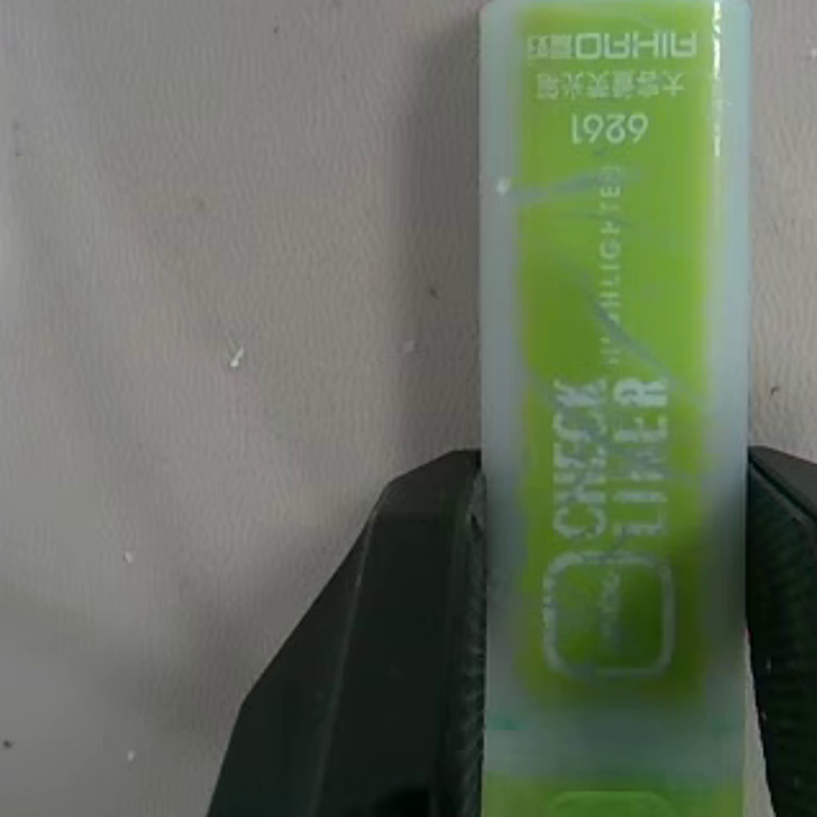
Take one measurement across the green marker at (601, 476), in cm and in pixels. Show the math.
True span ≈ 2.4 cm
Edge pixels: (486, 476), (742, 476)
Apparent span = 742 − 486 = 256 px
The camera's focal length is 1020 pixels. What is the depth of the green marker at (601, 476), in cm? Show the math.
Distance = focal length × true span ÷ apparent span = 1020 × 2.4 ÷ 256 = 9.6 cm
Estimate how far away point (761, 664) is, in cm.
9.1
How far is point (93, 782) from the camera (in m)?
0.11
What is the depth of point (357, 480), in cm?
10.1
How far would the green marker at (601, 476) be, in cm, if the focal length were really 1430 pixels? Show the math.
Distance = focal length × true span ÷ apparent span = 1430 × 2.4 ÷ 256 = 13.4 cm
